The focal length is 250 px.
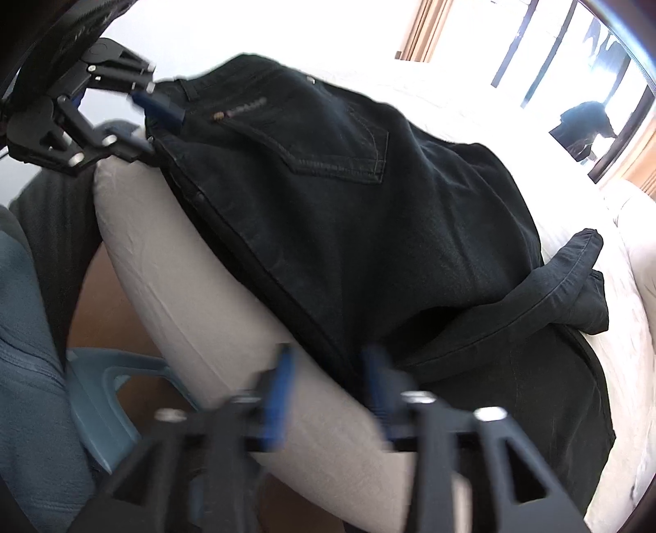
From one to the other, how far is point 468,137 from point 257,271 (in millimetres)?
337

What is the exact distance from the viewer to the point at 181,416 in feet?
0.209

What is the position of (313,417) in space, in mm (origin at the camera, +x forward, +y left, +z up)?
(105, 6, -62)

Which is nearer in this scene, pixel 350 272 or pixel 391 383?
pixel 391 383

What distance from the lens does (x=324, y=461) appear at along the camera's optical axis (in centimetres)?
9.9

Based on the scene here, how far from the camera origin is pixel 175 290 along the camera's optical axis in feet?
0.382

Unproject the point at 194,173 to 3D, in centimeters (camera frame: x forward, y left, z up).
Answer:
(12.8, 8.0, 6.5)

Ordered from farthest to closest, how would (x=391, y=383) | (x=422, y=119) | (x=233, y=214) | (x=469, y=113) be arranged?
(x=469, y=113)
(x=422, y=119)
(x=233, y=214)
(x=391, y=383)

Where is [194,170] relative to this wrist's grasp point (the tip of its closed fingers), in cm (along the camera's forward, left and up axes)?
(0.0, 8.1, 10.5)

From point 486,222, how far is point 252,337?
16.0cm

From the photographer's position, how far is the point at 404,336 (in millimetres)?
122

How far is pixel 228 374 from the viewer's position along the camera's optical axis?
110mm

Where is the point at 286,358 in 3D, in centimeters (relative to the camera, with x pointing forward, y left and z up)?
(10.4, 1.7, -3.2)

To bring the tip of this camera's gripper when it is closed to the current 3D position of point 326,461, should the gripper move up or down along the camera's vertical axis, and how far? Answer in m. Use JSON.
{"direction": "down", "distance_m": 0.048}

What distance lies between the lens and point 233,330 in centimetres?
11.6

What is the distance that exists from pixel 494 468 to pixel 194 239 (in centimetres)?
16.5

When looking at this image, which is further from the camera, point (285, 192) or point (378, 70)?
point (378, 70)

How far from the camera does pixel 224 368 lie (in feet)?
0.361

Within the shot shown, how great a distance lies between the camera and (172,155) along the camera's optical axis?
0.132 metres

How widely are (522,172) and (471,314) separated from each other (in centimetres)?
32.7

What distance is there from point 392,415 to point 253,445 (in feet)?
0.146

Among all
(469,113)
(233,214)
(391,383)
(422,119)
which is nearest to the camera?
(391,383)

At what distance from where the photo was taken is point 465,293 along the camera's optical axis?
0.122m

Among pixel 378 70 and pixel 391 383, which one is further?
pixel 378 70

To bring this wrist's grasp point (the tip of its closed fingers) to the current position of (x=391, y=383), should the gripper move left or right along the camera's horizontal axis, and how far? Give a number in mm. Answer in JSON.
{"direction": "right", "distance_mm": 23}

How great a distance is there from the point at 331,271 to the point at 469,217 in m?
0.099

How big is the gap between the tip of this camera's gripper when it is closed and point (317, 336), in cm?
1.7
